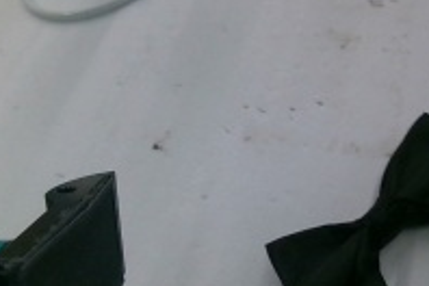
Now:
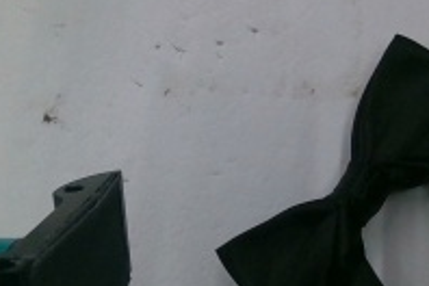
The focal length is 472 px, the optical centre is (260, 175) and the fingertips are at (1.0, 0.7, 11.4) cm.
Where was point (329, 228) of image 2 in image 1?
[353, 243]
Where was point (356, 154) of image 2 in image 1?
[382, 193]
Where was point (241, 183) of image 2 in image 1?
[292, 208]
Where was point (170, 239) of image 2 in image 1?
[230, 243]
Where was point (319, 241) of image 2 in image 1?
[344, 253]
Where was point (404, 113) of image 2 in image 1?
[423, 168]
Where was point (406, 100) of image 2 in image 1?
[426, 159]
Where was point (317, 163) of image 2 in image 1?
[353, 202]
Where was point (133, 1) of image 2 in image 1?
[234, 74]
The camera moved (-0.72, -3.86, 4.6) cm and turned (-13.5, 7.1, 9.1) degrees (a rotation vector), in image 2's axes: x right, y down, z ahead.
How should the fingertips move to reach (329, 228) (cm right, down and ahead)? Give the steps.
Match in image 1: (353, 243)
Lens distortion: small
With the camera's turn undone = (353, 243) rotated by (13.5, -7.1, -9.1) degrees = (294, 121)
Shift in y = 121 - 228 = -107 px
Pixels from centre = 121 - 175 = -54 px
Depth = (focal length × move down - pixels from centre × move ahead) / shift = (472 × (-3.86) - (-54) × 4.6) / (-107) = (-1821.92 - (-248.4)) / (-107) = -1573.52 / (-107) = 14.7 cm
Right of the camera = (x - centre x) × depth / focal length = (329 - 260) × 14.7 / 472 = 2.1 cm
Down from the camera = (y - centre y) × depth / focal length = (228 - 175) × 14.7 / 472 = 1.7 cm
Offset = (right, down, depth) - fingertips = (2.1, 1.7, 14.7) - (1.0, 0.7, 11.4) = (1.1, 1.0, 3.3) cm
Would closing now pinch that exact spot? no
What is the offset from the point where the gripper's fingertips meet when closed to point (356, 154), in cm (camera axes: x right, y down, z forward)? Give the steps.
Match in image 1: (382, 193)
Lens distortion: small
With the camera's turn undone = (382, 193) rotated by (13.5, -7.1, -9.1) degrees = (316, 67)
Shift in y = 67 - 154 = -87 px
Pixels from centre = 67 - 175 = -108 px
Depth = (focal length × move down - pixels from centre × move ahead) / shift = (472 × (-3.86) - (-108) × 4.6) / (-87) = (-1821.92 - (-496.8)) / (-87) = -1325.12 / (-87) = 15.2 cm
Right of the camera = (x - centre x) × depth / focal length = (356 - 260) × 15.2 / 472 = 3.1 cm
Down from the camera = (y - centre y) × depth / focal length = (154 - 175) × 15.2 / 472 = -0.7 cm
Offset = (right, down, depth) - fingertips = (3.1, -0.7, 15.2) - (1.0, 0.7, 11.4) = (2.1, -1.4, 3.8) cm
Would closing now pinch that exact spot? no
